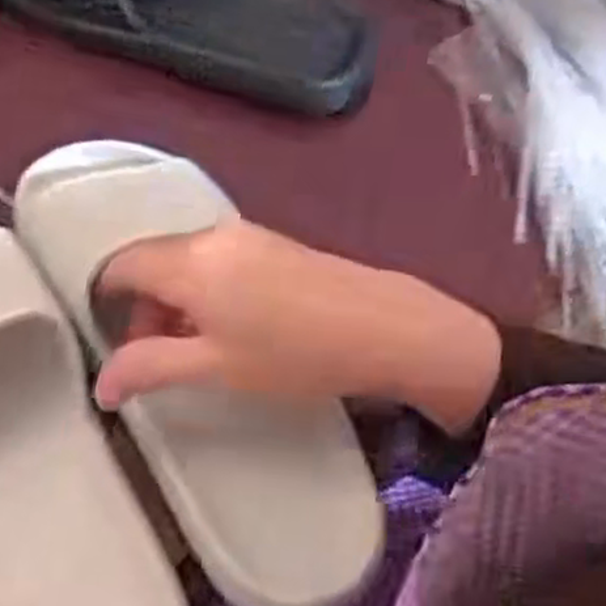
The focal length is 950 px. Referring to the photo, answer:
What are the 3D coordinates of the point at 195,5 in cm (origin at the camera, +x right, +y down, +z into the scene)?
(-6.7, -18.8, 58.4)

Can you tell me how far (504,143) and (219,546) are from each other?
0.291 meters

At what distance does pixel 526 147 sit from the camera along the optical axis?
1.822 feet

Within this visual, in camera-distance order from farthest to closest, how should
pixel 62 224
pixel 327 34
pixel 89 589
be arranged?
pixel 327 34
pixel 62 224
pixel 89 589

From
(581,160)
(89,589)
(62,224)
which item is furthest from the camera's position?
(581,160)

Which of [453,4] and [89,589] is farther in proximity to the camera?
[453,4]

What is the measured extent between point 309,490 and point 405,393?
0.059 metres

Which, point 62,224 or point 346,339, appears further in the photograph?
point 62,224

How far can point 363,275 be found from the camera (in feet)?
1.278

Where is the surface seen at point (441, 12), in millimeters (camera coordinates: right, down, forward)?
(88, -186, 611)

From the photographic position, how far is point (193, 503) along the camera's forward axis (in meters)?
0.403

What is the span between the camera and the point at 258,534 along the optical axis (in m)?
0.401

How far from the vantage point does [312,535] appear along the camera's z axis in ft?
1.310

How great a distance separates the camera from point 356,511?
401mm

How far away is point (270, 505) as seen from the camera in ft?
1.330

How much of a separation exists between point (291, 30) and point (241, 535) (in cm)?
33.9

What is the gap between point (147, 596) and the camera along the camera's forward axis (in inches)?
15.19

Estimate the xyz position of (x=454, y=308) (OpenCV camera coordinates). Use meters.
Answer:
(0.060, 0.002, 0.391)

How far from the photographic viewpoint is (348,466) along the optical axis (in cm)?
40.7

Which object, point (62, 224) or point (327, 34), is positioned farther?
point (327, 34)

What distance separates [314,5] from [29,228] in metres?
0.268

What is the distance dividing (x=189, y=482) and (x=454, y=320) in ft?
0.426
